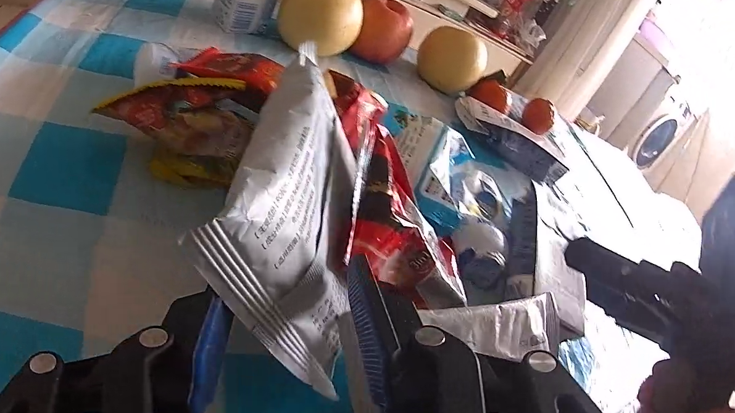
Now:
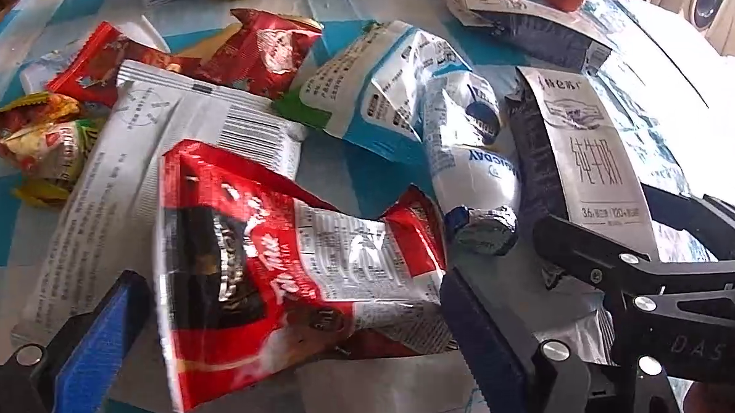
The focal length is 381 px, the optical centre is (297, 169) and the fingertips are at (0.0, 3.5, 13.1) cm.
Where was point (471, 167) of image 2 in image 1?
[478, 226]
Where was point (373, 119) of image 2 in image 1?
[429, 195]
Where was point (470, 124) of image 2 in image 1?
[478, 204]
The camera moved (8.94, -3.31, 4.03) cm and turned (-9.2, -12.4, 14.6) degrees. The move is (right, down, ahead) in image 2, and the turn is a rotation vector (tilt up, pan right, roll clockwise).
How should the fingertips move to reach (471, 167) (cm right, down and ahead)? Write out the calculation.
In image 1: (478, 226)
Lens distortion: too large to triangulate
Estimated depth ≈ 14.9 cm
Right of the camera ≈ 7.3 cm
Down from the camera ≈ -0.1 cm
From the fingertips = (right, down, depth) - fingertips = (7.3, -0.1, 14.9) - (0.0, 3.5, 13.1) = (7.3, -3.6, 1.8) cm
Would closing now pinch that exact spot? no
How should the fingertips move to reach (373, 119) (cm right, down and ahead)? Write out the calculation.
In image 1: (429, 195)
Lens distortion: small
Corrected for the turn = (429, 195) rotated by (9.2, 12.4, -14.6) degrees = (526, 84)
Disparity in x = 526 - 373 = 153 px
Pixels from centre = 526 - 297 = 229 px
Depth = (focal length × move right - pixels from centre × move ahead) / disparity = (381 × 8.94 - 229 × 4.03) / 153 = (3406.14 - 922.87) / 153 = 2483.27 / 153 = 16.2 cm
Right of the camera = (x - centre x) × depth / focal length = (373 - 297) × 16.2 / 381 = 3.2 cm
Down from the camera = (y - centre y) × depth / focal length = (119 - 169) × 16.2 / 381 = -2.1 cm
From the fingertips = (right, down, depth) - fingertips = (3.2, -2.1, 16.2) - (0.0, 3.5, 13.1) = (3.2, -5.6, 3.1) cm
Would closing now pinch that exact spot? no
